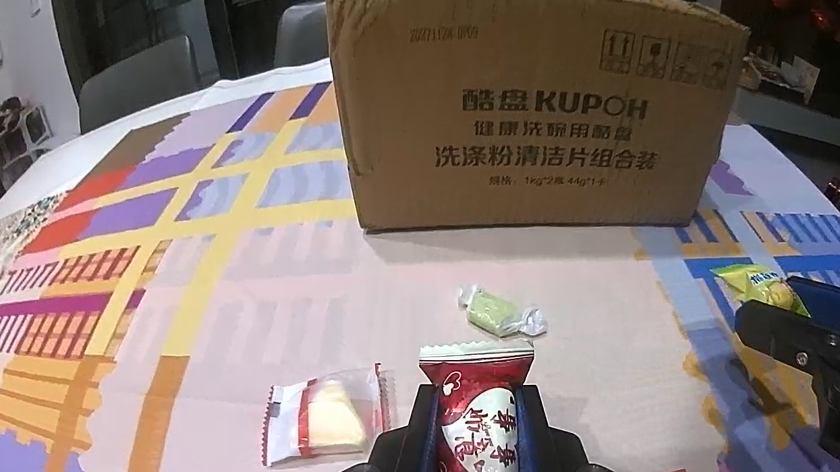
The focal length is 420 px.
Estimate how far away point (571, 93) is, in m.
0.196
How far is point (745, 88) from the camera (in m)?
1.675
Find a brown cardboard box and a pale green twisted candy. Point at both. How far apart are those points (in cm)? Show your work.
Brown cardboard box: at (537, 129), depth ≈ 21.2 cm
Pale green twisted candy: at (501, 311), depth ≈ 20.8 cm
Offset across the image ≈ 10.0 cm
Depth offset = 21.2 - 20.8 = 0.4 cm
Distance = √(offset across the image² + depth offset²) = √(10.0² + 0.4²) = 10.0 cm
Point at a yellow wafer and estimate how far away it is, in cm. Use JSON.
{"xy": [329, 419], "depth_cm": 16.5}
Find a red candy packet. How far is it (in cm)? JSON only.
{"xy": [477, 440], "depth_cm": 10.2}
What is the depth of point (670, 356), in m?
0.199
